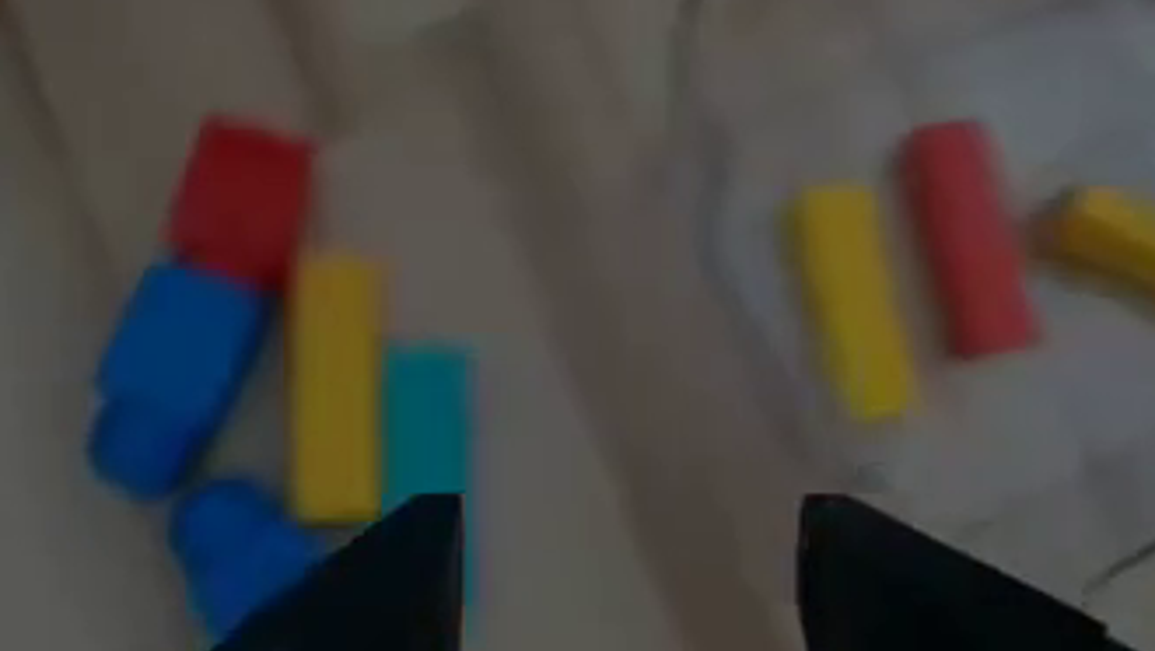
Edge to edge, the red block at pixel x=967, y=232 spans 2.9cm.
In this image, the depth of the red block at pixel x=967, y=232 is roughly 35.6cm.
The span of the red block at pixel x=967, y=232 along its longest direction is 7.7cm.
